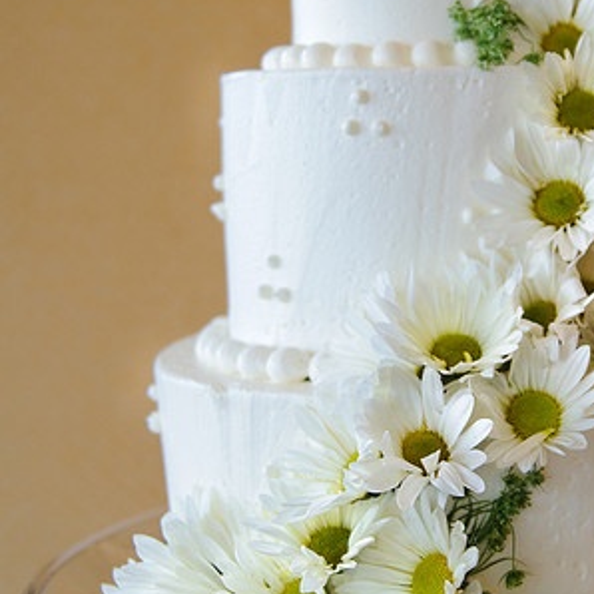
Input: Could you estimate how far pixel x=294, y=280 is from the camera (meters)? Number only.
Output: 0.934
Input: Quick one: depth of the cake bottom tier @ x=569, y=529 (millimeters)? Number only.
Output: 884
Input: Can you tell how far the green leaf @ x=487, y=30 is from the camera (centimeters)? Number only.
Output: 90.2
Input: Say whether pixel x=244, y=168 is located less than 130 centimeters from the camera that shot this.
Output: yes
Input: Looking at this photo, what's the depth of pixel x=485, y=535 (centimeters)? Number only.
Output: 86.1
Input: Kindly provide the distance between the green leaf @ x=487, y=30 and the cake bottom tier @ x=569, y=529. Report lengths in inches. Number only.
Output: 8.9
